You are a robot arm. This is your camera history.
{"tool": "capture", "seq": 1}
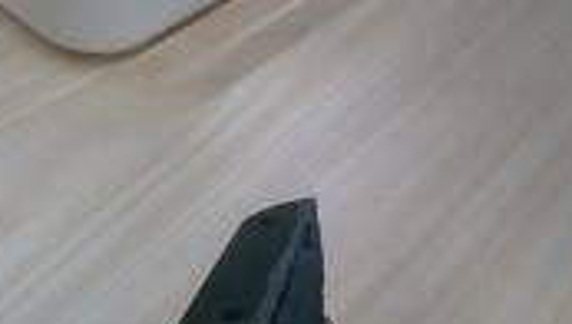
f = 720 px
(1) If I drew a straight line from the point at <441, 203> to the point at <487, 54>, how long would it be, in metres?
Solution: Approx. 0.079 metres
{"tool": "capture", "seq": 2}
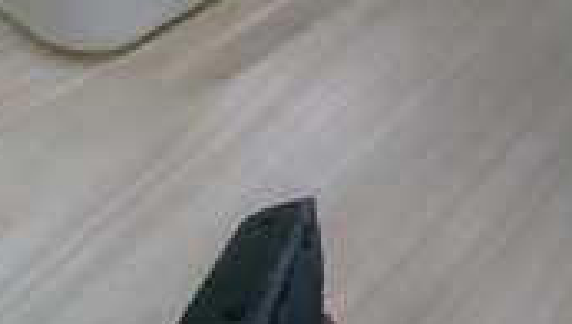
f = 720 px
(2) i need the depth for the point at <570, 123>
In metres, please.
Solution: Approx. 0.256 metres
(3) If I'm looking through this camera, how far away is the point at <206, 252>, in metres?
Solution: Approx. 0.204 metres
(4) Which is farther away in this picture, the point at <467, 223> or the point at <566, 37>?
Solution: The point at <566, 37>
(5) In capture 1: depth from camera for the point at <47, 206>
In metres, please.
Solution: Approx. 0.208 metres
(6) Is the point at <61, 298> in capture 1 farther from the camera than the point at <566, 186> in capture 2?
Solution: Nope
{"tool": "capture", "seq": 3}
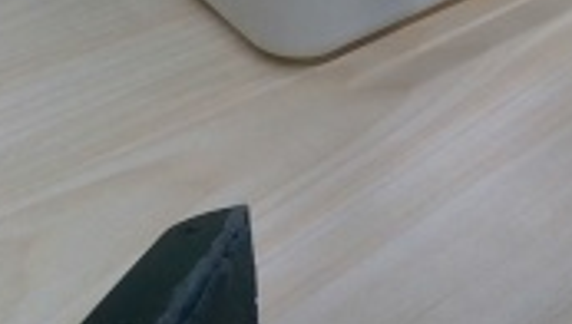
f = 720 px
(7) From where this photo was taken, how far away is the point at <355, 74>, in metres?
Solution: Approx. 0.265 metres
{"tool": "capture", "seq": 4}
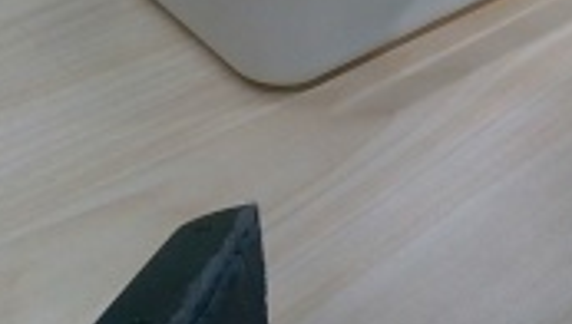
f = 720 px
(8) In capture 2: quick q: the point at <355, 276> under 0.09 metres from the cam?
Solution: Nope
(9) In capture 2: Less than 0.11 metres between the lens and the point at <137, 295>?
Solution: Nope
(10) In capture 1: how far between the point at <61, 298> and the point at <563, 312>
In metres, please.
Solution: Approx. 0.141 metres
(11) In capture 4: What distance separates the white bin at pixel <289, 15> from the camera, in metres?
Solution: Approx. 0.239 metres
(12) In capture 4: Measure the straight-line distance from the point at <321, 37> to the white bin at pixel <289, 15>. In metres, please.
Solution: Approx. 0.018 metres
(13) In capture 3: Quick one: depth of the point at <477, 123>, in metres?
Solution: Approx. 0.247 metres
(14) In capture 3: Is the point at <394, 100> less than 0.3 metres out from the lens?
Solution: Yep
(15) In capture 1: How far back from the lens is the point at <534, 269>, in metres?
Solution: Approx. 0.214 metres
